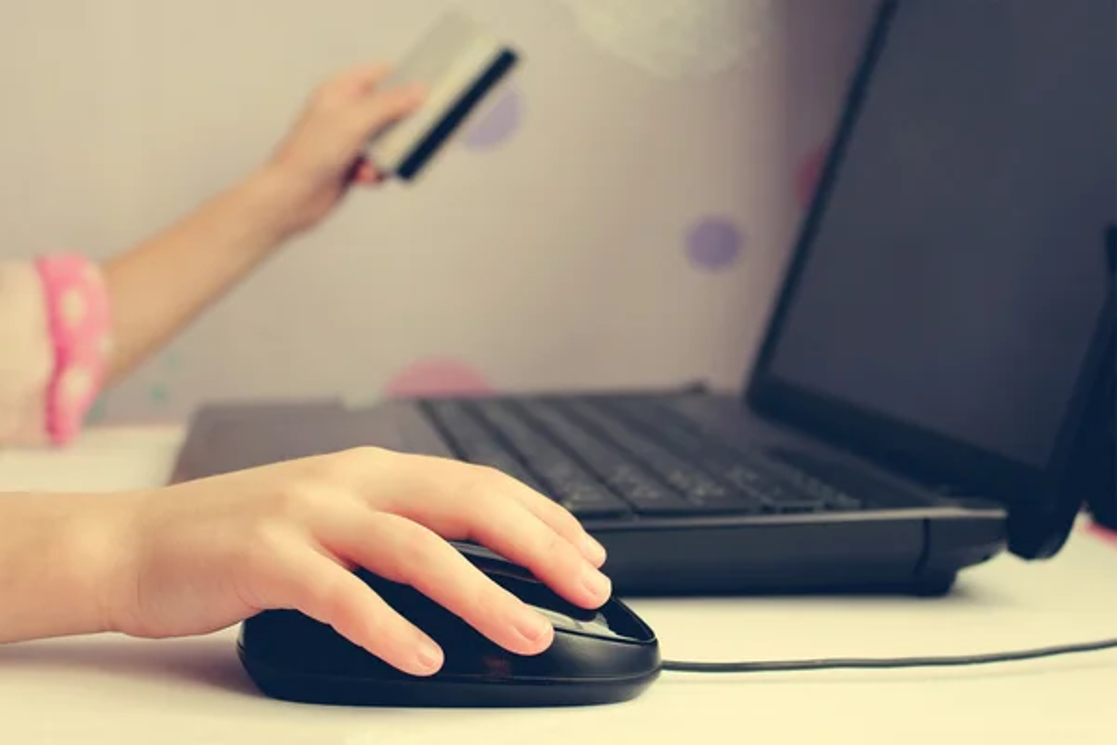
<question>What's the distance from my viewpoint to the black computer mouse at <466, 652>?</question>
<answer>about 21.0 inches</answer>
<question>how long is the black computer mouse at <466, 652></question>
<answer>about 4.1 inches</answer>
